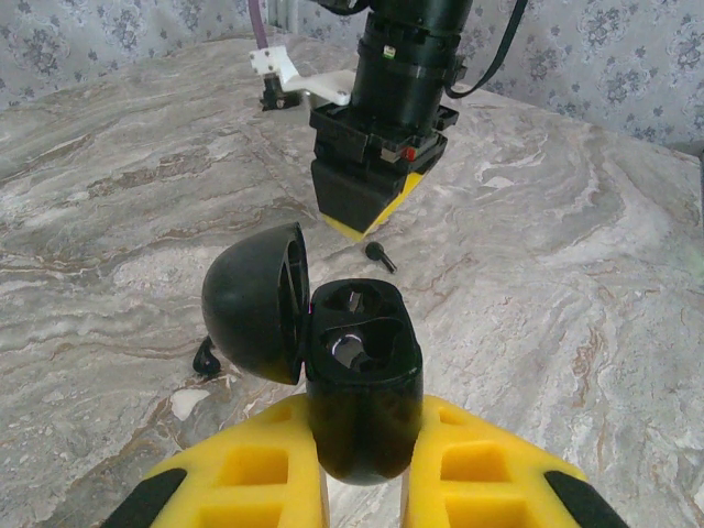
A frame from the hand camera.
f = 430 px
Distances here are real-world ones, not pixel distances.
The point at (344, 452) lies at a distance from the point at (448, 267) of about 0.30 m.
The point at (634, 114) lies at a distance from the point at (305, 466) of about 0.73 m.
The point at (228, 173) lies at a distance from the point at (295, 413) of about 0.38 m.
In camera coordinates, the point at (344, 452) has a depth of 0.07 m.
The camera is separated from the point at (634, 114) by 0.62 m.
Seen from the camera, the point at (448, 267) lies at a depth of 0.36 m.
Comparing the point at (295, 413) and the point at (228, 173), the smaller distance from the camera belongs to the point at (295, 413).
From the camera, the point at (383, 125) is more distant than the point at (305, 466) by 0.20 m.
